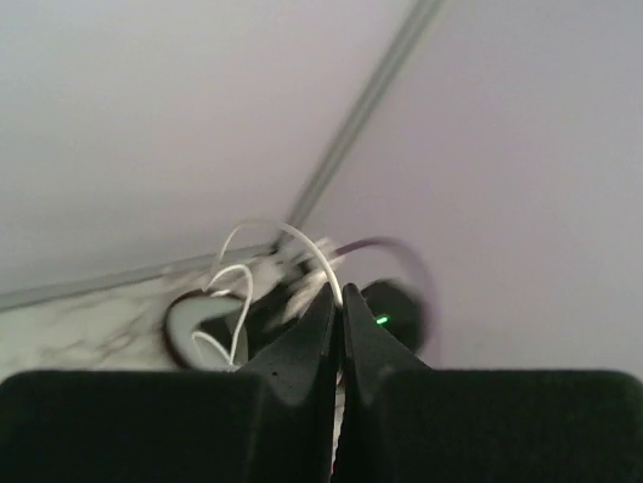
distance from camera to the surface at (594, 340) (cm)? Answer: 70.5
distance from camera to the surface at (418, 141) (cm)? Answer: 84.4
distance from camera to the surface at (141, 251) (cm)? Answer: 81.3
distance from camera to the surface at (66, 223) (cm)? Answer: 67.0
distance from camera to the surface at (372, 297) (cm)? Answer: 43.8
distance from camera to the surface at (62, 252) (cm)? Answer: 70.4
